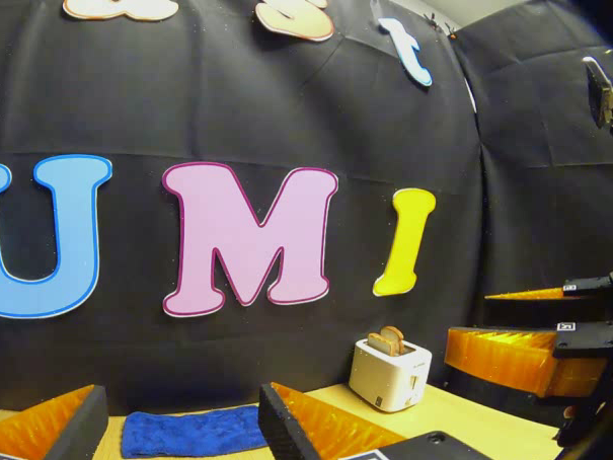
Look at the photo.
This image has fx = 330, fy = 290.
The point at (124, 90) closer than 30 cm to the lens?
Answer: Nope
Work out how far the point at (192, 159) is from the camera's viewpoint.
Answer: 53 cm
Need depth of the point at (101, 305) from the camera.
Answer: 46 cm
